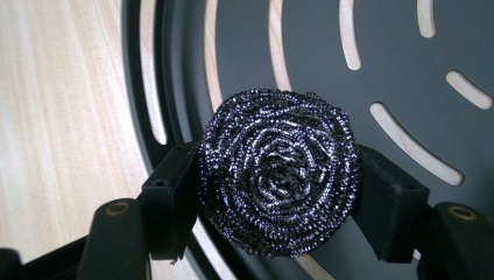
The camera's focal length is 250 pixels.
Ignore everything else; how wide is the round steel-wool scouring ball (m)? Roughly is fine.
0.04 m
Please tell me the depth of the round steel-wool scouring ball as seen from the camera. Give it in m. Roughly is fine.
0.07 m
